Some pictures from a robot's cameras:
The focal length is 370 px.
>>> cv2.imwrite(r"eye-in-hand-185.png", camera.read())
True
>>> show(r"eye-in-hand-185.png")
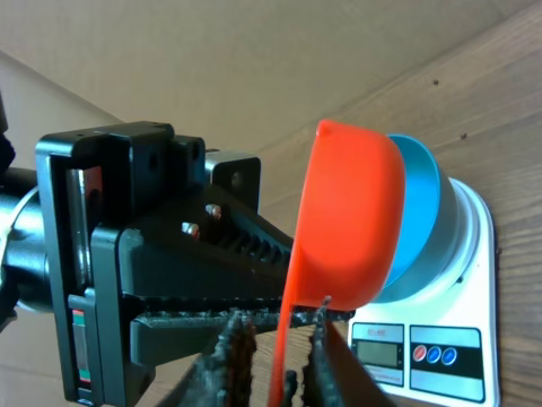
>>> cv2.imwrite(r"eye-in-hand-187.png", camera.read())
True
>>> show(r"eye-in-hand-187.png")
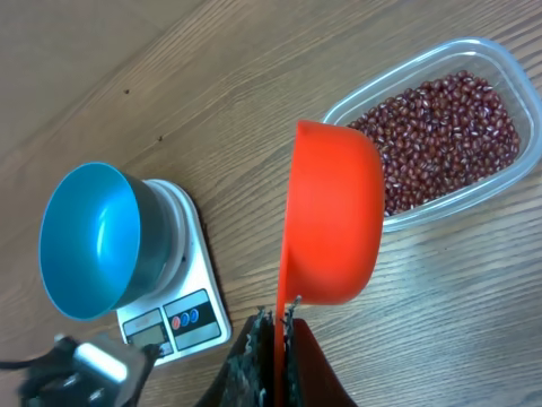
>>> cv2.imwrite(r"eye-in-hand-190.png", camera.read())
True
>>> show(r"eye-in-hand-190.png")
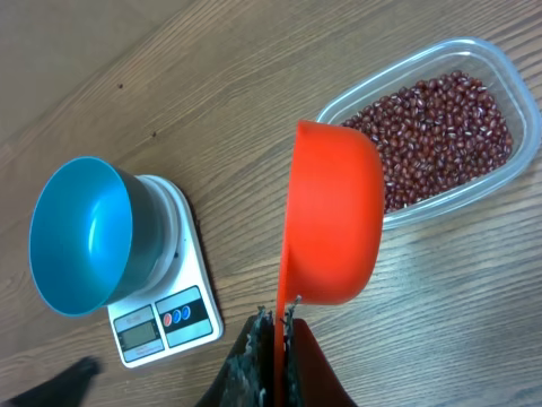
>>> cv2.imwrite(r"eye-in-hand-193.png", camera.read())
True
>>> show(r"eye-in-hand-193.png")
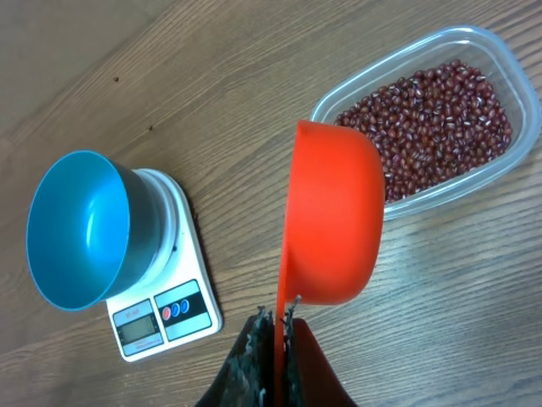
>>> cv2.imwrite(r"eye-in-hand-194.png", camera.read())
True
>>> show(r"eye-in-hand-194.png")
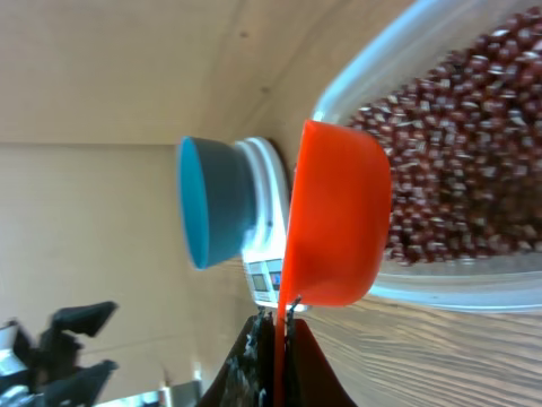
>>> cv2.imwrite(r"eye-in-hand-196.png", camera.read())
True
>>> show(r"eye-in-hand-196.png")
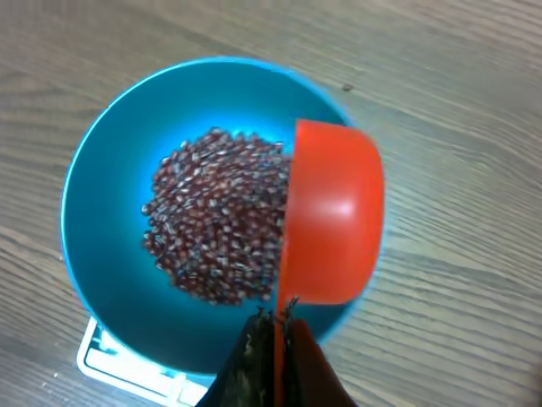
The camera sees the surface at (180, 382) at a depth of 27 cm.
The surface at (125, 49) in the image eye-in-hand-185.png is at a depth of 67 cm.
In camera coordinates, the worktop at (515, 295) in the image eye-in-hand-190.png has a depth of 29 cm.
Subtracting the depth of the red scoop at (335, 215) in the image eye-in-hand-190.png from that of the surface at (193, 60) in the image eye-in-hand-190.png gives 40 cm.
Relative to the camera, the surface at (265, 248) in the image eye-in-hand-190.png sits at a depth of 40 cm.
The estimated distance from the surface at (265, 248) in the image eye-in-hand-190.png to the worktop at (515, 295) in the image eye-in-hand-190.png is 23 cm.
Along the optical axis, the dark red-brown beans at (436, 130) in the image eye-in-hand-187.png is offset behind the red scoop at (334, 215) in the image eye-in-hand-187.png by 20 cm.
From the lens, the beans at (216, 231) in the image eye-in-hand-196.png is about 24 cm away.
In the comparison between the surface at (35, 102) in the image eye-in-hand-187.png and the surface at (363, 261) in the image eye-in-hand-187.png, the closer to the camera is the surface at (363, 261) in the image eye-in-hand-187.png.
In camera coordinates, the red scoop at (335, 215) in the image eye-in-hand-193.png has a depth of 9 cm.
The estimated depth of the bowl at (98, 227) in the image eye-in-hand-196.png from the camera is 21 cm.
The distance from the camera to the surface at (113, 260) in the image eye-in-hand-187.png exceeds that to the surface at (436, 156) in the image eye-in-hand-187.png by 17 cm.
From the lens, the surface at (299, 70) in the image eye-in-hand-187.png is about 41 cm away.
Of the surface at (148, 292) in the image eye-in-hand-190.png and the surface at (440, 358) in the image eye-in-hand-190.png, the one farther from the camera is the surface at (148, 292) in the image eye-in-hand-190.png.
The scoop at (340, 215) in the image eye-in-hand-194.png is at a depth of 10 cm.
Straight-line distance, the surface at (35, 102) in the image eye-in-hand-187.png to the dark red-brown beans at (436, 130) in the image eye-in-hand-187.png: 61 cm.
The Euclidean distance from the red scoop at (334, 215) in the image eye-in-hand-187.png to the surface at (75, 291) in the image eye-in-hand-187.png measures 43 cm.
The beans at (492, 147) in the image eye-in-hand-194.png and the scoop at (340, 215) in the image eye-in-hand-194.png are 10 cm apart.
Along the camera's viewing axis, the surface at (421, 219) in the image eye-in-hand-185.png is 35 cm out.
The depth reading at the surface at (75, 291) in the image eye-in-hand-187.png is 43 cm.
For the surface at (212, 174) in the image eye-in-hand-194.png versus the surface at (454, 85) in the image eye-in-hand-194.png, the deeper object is the surface at (212, 174) in the image eye-in-hand-194.png.
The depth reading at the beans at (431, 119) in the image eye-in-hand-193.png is 29 cm.
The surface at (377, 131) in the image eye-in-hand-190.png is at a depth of 31 cm.
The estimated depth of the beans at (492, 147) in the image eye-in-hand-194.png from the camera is 15 cm.
